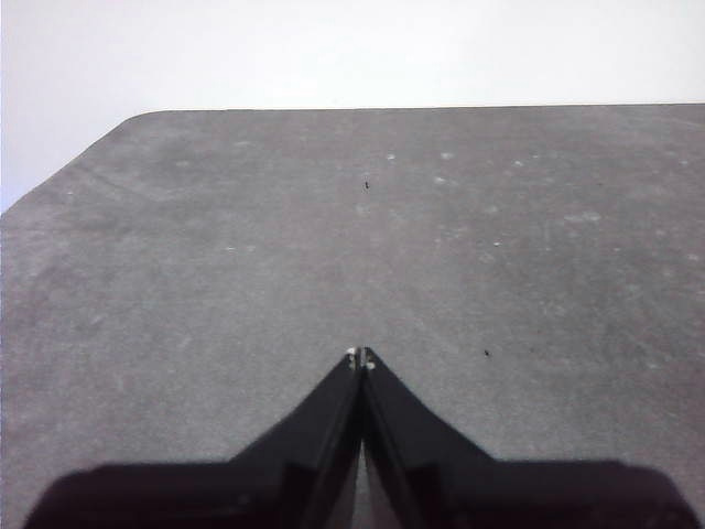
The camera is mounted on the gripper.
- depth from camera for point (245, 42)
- Roughly 0.707m
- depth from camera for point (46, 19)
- Roughly 0.680m
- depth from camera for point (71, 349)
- Roughly 0.312m
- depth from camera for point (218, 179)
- Roughly 0.540m
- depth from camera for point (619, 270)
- Roughly 0.377m
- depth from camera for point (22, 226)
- Roughly 0.456m
